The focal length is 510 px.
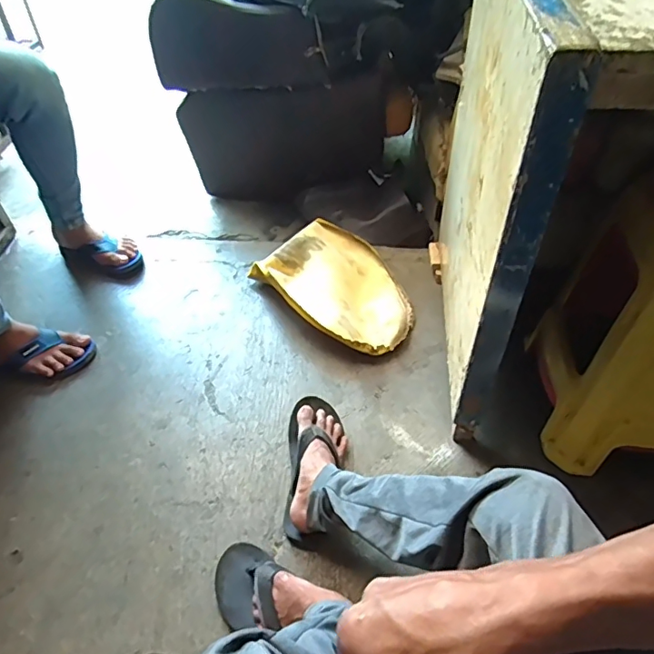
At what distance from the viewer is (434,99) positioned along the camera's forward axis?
153.5 cm

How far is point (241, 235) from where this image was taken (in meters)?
1.677

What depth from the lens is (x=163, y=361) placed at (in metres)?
1.191

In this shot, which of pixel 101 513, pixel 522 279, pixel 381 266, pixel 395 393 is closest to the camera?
pixel 522 279

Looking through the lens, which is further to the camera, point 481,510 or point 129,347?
point 129,347

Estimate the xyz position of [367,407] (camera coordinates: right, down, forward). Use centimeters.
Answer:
(8.6, 17.0, 107.8)

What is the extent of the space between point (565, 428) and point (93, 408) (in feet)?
3.156

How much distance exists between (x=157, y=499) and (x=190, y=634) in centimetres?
24.6

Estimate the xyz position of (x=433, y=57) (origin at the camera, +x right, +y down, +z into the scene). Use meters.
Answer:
(0.299, -0.755, 1.427)

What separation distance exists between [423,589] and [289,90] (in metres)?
1.519

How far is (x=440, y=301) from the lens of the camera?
48.69 inches

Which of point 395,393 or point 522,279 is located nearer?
point 522,279

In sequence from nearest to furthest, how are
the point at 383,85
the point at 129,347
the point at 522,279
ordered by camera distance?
the point at 522,279, the point at 129,347, the point at 383,85

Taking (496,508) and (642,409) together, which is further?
(642,409)

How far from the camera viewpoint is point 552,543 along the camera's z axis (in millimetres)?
518

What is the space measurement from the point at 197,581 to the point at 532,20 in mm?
940

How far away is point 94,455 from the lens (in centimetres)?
102.1

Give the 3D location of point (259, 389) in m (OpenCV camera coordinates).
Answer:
(-0.149, 0.137, 1.121)

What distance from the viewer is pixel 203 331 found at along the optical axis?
1.244m

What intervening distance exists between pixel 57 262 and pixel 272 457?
0.873m

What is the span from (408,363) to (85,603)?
761 millimetres

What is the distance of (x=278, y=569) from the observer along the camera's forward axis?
82.1cm

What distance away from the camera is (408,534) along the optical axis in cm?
69.0
